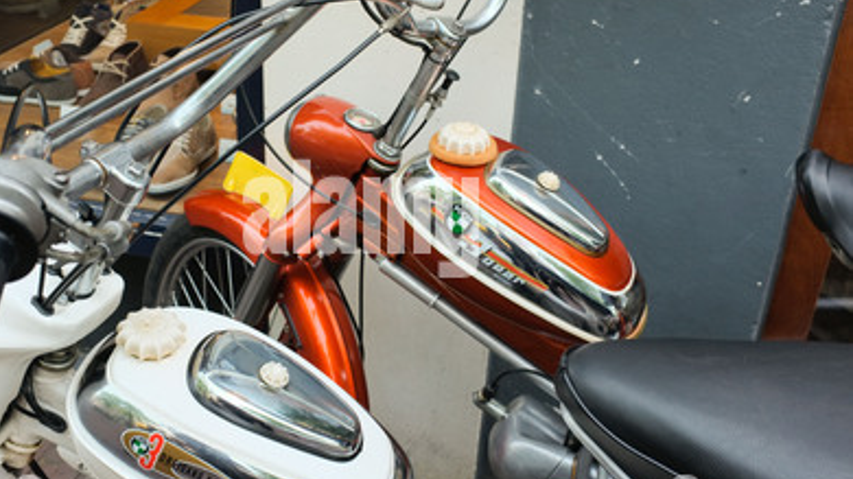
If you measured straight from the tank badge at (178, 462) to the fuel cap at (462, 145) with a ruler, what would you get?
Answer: Roughly 0.53 m
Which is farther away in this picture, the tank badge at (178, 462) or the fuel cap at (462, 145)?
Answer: The fuel cap
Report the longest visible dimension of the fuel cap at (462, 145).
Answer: Roughly 0.08 m
